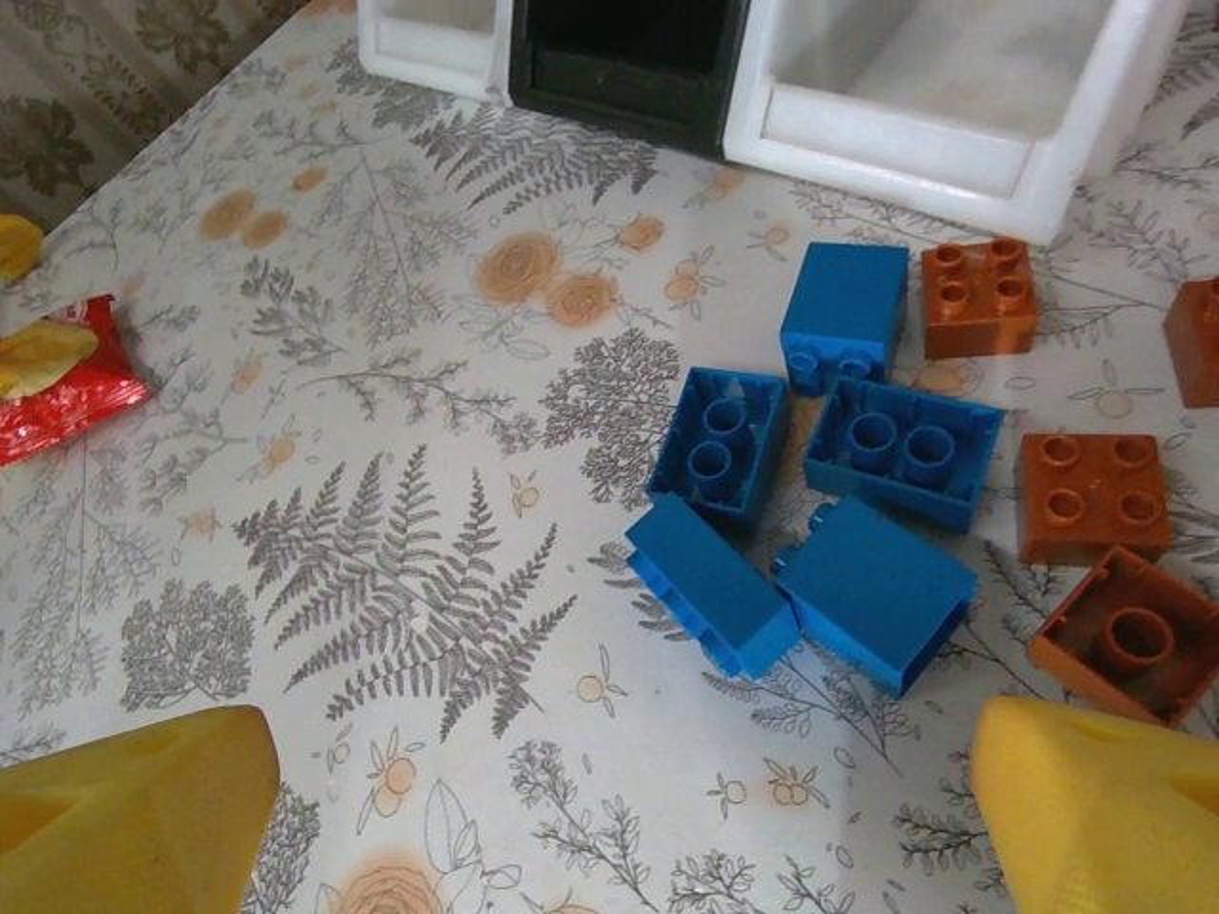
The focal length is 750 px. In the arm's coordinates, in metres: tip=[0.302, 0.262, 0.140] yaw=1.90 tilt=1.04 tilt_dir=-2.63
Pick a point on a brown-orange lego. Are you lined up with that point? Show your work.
Brown-orange lego: at (1094, 490)
Going straight down, the gripper lands at: (763, 835)
Error right in the image: about 0.098 m
Error up in the image: about 0.073 m
Image right, in the arm's axes = (cos(yaw), sin(yaw)) = (cos(1.90), sin(1.90)) = (-0.323, 0.946)
Image up, in the arm's axes = (-sin(yaw), cos(yaw)) = (-0.946, -0.323)
Move = error right * image right + error up * image up = 0.098 * (-0.323, 0.946) + 0.073 * (-0.946, -0.323) = (-0.101, 0.069) m
Target = tip + move = (0.302, 0.262) + (-0.101, 0.069) = (0.201, 0.331) m
Length of the move = sqrt((-0.101)^2 + 0.069^2) = 0.122 m
Lined up (within 0.02 m)? 0.122 >= 0.02, so no
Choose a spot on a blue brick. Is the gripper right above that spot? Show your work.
Blue brick: at (713, 591)
Going straight down, the gripper lands at: (763, 835)
Error right in the image: about -0.002 m
Error up in the image: about 0.055 m
Image right, in the arm's axes = (cos(yaw), sin(yaw)) = (cos(1.90), sin(1.90)) = (-0.323, 0.946)
Image up, in the arm's axes = (-sin(yaw), cos(yaw)) = (-0.946, -0.323)
Move = error right * image right + error up * image up = -0.002 * (-0.323, 0.946) + 0.055 * (-0.946, -0.323) = (-0.051, -0.020) m
Target = tip + move = (0.302, 0.262) + (-0.051, -0.020) = (0.251, 0.242) m
Length of the move = sqrt((-0.051)^2 + (-0.020)^2) = 0.055 m
Lined up (within 0.02 m)? 0.055 >= 0.02, so no
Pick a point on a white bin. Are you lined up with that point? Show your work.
White bin: at (446, 46)
Going straight down, the gripper lands at: (763, 835)
Error right in the image: about -0.106 m
Error up in the image: about 0.346 m
Image right, in the arm's axes = (cos(yaw), sin(yaw)) = (cos(1.90), sin(1.90)) = (-0.323, 0.946)
Image up, in the arm's axes = (-sin(yaw), cos(yaw)) = (-0.946, -0.323)
Move = error right * image right + error up * image up = -0.106 * (-0.323, 0.946) + 0.346 * (-0.946, -0.323) = (-0.293, -0.212) m
Target = tip + move = (0.302, 0.262) + (-0.293, -0.212) = (0.009, 0.050) m
Length of the move = sqrt((-0.293)^2 + (-0.212)^2) = 0.362 m
Lined up (within 0.02 m)? 0.362 >= 0.02, so no
